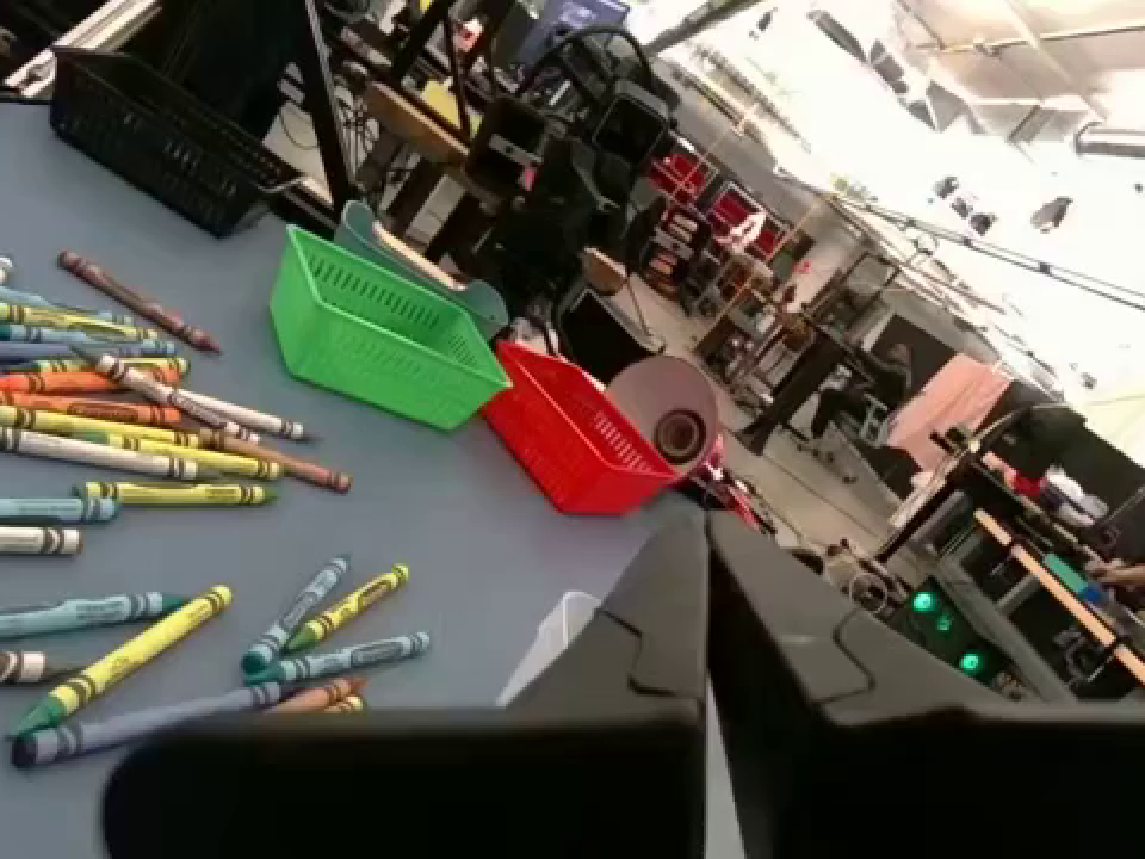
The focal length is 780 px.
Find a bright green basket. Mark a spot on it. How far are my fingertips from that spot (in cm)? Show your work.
Where the fingertips would meet: at (696, 557), depth ≈ 10.9 cm
Bright green basket: at (385, 344), depth ≈ 49.7 cm
Forward = object depth - fingertip depth = 49.7 - 10.9 = 38.8 cm
Right of the fingertips ≈ -16.0 cm
Down from the fingertips ≈ -6.9 cm
Distance = √(forward² + right² + down²) = √(38.8² + (-16.0)² + (-6.9)²) = 42.5 cm
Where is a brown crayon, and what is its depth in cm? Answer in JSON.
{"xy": [72, 261], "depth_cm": 39.7}
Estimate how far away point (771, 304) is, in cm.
393.7
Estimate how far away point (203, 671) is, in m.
0.265
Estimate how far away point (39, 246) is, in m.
0.395
